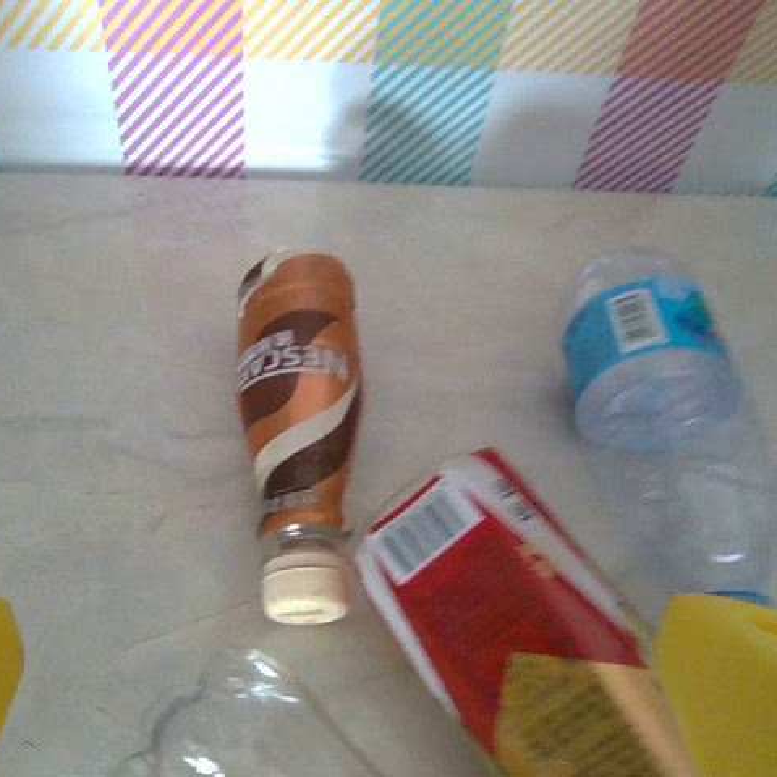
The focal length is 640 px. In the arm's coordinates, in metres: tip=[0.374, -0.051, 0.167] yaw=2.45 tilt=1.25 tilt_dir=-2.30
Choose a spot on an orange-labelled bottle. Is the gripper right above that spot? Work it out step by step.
Orange-labelled bottle: pixel (300, 381)
Spot straight below the gripper: below the image
Error right in the image: about -0.004 m
Error up in the image: about 0.146 m
Image right, in the arm's axes = (cos(yaw), sin(yaw)) = (cos(2.45), sin(2.45)) = (-0.770, 0.638)
Image up, in the arm's axes = (-sin(yaw), cos(yaw)) = (-0.638, -0.770)
Move = error right * image right + error up * image up = -0.004 * (-0.770, 0.638) + 0.146 * (-0.638, -0.770) = (-0.090, -0.115) m
Goal = tip + move = (0.374, -0.051) + (-0.090, -0.115) = (0.284, -0.166) m
Distance to move = sqrt((-0.090)^2 + (-0.115)^2) = 0.146 m
Lined up (within 0.02 m)? 0.146 >= 0.02, so no
